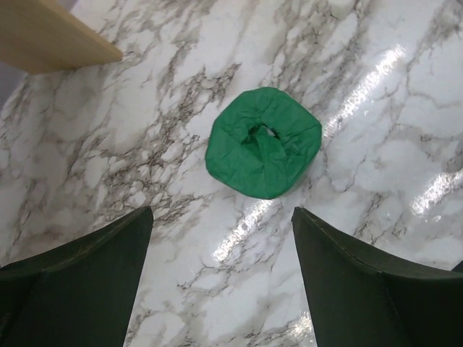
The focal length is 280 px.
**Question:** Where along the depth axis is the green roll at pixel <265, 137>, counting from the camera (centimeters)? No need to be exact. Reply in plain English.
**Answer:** The z-distance from the camera to the green roll at pixel <265, 137> is 28 cm.

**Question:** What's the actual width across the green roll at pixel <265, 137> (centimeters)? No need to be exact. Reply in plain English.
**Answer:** The real-world width of the green roll at pixel <265, 137> is close to 10 cm.

